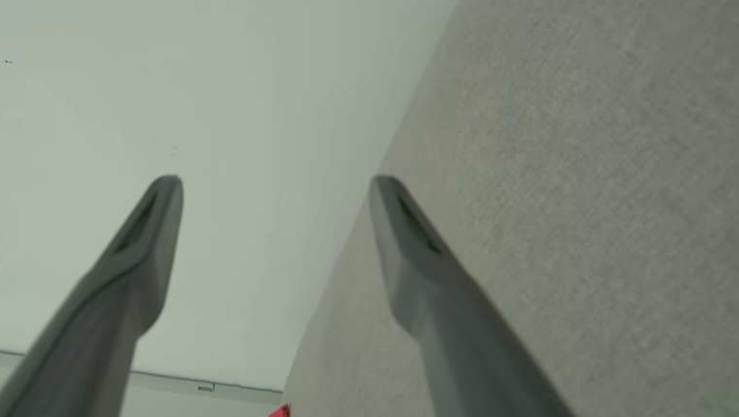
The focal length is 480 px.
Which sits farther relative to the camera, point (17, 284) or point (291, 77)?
point (17, 284)

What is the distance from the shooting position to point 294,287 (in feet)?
2.999

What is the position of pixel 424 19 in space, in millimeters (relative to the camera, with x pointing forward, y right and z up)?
(596, 69, 237)

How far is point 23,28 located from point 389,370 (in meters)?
0.614

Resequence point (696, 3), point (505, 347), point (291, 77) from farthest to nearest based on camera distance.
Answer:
point (291, 77)
point (696, 3)
point (505, 347)

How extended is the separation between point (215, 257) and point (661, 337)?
76.2 centimetres

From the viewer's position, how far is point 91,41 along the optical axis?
0.558m

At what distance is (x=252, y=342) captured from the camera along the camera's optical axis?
3.372ft

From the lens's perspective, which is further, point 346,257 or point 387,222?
point 346,257

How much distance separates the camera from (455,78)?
363mm

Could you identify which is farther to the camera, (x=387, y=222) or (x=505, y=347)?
(x=387, y=222)

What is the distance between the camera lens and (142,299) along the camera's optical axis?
7.9 centimetres

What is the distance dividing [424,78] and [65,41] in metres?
0.482

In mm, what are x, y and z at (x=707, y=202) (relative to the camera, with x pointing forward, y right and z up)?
(176, 110, 3)

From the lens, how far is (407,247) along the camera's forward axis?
0.089 meters

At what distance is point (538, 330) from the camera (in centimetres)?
23.6

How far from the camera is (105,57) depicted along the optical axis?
1.880 ft

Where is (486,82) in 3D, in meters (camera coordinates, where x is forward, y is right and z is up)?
(0.315, 0.073, 0.081)

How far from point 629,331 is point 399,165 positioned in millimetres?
271

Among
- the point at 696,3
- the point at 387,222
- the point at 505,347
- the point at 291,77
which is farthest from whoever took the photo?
the point at 291,77

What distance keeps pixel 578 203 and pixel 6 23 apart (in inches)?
27.09

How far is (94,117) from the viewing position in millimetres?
629

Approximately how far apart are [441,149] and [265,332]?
0.770m
